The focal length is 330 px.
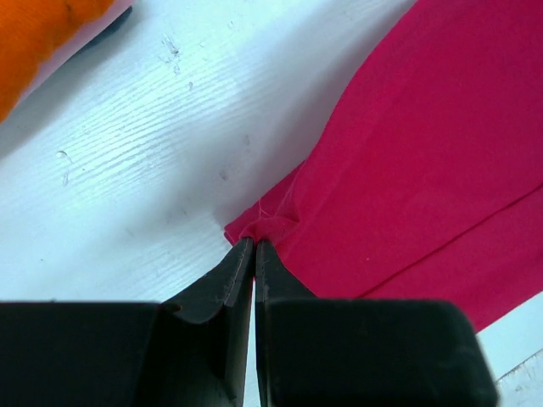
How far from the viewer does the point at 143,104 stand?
0.211m

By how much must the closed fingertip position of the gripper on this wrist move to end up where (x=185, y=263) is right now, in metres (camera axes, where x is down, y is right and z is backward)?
(0.023, -0.054, -0.091)

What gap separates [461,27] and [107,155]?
26.8 cm

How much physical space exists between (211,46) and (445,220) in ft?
0.746

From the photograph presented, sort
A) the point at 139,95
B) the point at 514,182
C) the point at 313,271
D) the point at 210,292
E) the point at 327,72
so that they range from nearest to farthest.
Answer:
the point at 210,292 → the point at 139,95 → the point at 327,72 → the point at 313,271 → the point at 514,182

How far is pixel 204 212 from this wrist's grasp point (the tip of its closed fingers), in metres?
0.096

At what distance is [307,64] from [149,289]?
19.5cm

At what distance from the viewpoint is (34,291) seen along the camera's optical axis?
0.727 feet

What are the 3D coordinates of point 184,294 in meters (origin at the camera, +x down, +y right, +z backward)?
(0.022, -0.022, -0.086)

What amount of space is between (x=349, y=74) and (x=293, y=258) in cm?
14.2

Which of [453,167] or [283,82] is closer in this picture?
[283,82]

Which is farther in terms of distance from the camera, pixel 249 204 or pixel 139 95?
pixel 249 204

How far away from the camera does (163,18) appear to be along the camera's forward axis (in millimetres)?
202

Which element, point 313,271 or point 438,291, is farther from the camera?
point 438,291

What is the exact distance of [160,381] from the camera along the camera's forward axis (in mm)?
40

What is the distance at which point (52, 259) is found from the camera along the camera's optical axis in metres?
0.220

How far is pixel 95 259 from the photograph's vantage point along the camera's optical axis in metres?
0.226

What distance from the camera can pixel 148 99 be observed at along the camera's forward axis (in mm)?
211

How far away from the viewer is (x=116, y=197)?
220mm

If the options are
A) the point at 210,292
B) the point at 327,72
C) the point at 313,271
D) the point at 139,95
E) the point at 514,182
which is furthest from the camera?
the point at 514,182

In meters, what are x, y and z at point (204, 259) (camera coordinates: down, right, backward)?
(0.037, -0.046, -0.244)

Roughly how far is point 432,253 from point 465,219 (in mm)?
41

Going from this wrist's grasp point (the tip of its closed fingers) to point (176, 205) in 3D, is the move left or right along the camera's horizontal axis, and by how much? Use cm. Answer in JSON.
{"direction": "left", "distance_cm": 5.8}

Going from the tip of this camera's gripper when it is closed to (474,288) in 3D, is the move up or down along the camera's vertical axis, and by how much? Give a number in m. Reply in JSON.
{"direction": "down", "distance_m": 0.056}

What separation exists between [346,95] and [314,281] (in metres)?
0.144

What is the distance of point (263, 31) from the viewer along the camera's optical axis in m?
0.218

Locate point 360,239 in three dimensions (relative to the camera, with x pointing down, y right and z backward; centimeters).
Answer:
(2.5, 7.4, -26.6)
